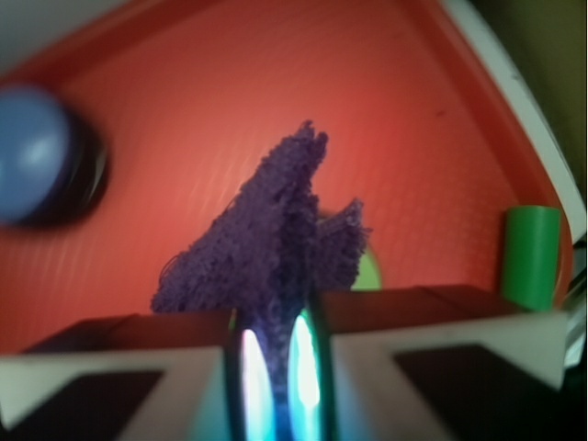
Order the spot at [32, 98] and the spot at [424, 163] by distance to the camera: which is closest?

Pretty sure it's the spot at [32, 98].

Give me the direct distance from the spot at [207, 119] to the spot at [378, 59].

Roughly 4.6 inches in a straight line.

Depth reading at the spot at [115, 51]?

Its depth is about 7.1 inches.

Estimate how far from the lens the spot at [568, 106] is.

Roughly 7.7 inches.

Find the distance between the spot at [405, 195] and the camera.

The camera is 7.4 inches from the spot at [405, 195].

